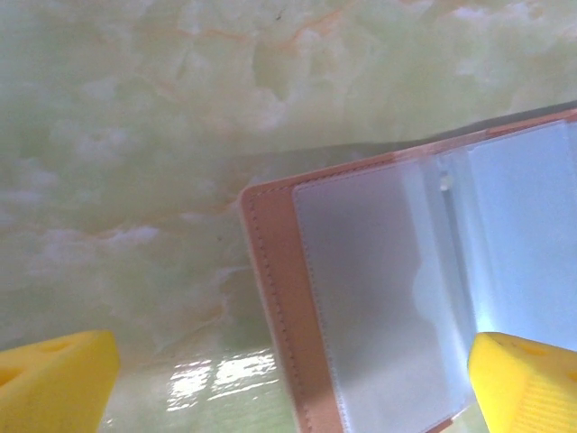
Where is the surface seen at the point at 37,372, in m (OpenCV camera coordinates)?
(-0.048, 0.030, 0.067)

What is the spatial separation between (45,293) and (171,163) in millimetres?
58

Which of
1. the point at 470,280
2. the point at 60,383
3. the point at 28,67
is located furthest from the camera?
the point at 470,280

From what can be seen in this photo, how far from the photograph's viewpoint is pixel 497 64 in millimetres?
142

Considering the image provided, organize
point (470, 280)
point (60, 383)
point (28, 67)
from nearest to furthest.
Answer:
point (60, 383), point (28, 67), point (470, 280)

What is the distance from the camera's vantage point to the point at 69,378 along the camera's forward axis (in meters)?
0.074

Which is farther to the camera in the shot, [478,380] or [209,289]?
[209,289]

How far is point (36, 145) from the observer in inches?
4.36

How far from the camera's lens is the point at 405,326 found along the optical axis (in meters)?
0.134

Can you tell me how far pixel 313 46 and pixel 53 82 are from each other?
0.087 metres

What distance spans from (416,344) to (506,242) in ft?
0.174

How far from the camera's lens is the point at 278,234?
0.410 ft

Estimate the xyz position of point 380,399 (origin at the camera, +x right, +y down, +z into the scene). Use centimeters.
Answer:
(3.5, 7.0, 13.4)

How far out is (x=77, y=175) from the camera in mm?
113

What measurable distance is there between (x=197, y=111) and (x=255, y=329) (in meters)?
0.079

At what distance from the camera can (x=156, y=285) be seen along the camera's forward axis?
0.120 meters

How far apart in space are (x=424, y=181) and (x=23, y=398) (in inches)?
5.12

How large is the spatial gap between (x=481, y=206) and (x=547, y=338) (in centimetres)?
6.4

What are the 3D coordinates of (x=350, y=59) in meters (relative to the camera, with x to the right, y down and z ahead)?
(0.023, -0.058, 0.130)

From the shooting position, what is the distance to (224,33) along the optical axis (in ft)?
0.396

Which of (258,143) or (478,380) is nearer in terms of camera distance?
(478,380)

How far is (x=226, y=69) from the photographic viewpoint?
121 millimetres

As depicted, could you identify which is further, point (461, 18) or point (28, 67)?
point (461, 18)
